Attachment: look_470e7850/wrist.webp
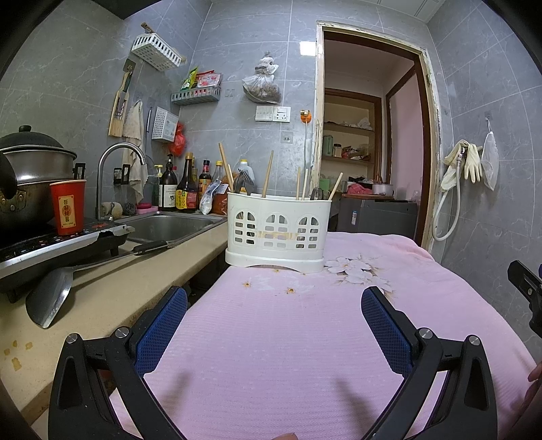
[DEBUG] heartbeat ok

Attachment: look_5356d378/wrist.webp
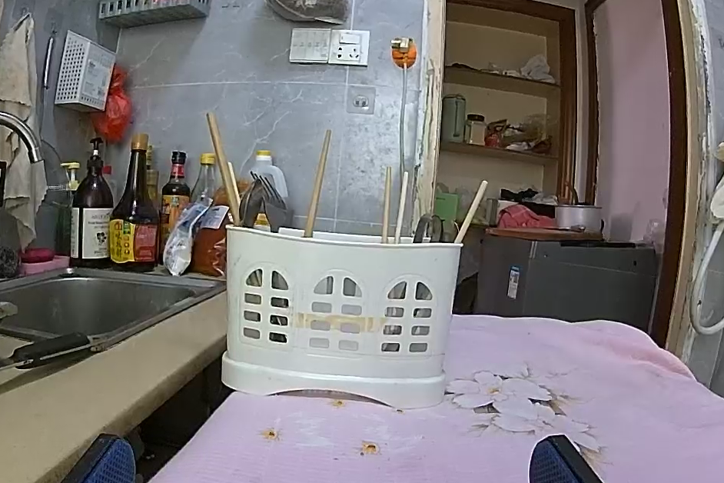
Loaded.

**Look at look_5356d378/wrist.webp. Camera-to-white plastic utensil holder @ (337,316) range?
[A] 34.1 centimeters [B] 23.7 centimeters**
[A]

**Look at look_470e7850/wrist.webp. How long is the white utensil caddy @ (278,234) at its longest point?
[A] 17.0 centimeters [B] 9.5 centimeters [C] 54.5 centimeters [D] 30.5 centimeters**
[A]

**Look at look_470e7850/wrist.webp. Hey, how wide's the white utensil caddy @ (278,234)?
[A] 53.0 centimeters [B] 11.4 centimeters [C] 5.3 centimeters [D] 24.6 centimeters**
[B]

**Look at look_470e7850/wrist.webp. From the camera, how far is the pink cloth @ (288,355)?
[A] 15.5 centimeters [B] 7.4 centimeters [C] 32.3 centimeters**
[A]

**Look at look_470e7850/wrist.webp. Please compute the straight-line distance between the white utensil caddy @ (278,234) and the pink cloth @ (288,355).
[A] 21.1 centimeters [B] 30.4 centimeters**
[A]

